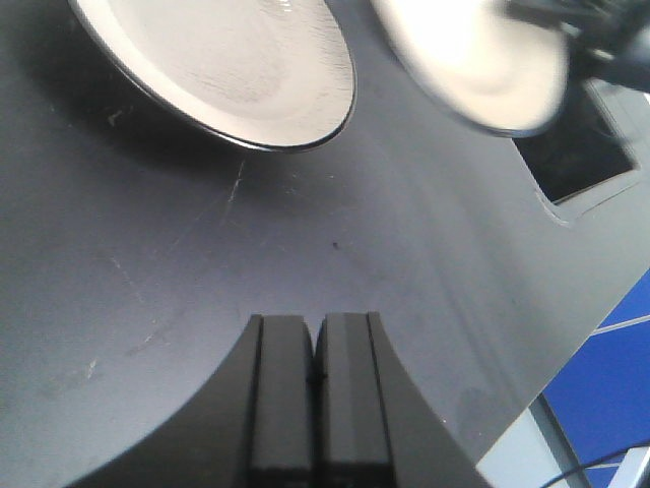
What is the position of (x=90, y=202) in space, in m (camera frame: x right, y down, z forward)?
(-0.128, -0.011, 0.290)

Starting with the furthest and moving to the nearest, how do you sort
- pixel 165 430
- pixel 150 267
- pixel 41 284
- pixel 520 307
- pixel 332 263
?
pixel 520 307, pixel 332 263, pixel 150 267, pixel 41 284, pixel 165 430

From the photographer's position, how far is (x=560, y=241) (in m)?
0.619

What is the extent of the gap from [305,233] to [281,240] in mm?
24

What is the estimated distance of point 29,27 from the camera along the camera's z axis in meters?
0.317

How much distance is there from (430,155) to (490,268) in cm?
13.1

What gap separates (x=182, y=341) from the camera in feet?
0.937

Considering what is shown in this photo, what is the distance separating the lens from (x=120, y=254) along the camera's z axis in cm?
28.7

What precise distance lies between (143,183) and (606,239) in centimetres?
63.4

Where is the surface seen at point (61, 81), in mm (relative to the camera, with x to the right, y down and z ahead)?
(-156, -87, 313)

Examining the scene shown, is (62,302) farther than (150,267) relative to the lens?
No

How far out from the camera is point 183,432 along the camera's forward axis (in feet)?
0.238

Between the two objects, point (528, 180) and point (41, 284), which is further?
point (528, 180)

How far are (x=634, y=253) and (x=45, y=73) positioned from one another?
770mm

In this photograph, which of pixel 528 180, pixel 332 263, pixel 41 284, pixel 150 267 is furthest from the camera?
pixel 528 180

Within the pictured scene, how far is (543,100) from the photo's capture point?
0.356 meters

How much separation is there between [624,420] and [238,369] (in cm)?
164.1

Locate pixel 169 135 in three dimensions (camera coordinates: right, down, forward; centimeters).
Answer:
(-9.9, -5.9, 34.4)

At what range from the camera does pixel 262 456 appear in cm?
7.3

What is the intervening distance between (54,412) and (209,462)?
0.208 metres

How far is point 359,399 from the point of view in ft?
0.275

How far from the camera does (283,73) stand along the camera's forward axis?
1.210 feet

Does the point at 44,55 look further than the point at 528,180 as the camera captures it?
No
